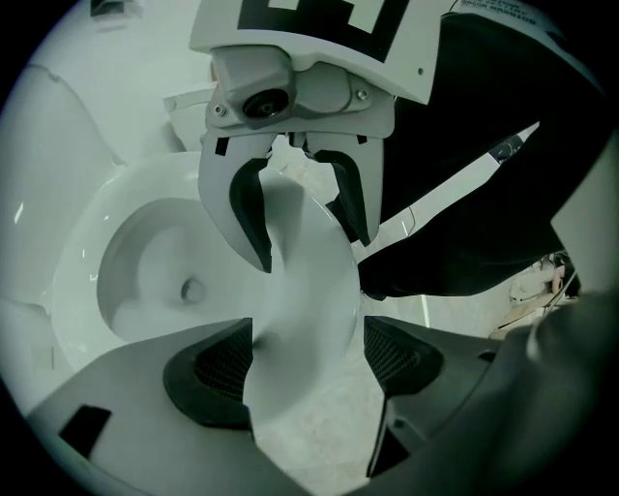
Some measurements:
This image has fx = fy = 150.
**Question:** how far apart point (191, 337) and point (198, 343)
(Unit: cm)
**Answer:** 0.6 centimeters

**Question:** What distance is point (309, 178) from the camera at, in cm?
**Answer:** 82.2 centimeters

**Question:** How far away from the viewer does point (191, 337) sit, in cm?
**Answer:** 4.1 centimeters

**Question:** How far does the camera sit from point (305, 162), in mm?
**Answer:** 895 millimeters

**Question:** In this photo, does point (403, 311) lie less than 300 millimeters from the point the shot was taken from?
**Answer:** nope

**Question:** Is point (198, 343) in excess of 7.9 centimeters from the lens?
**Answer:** nope

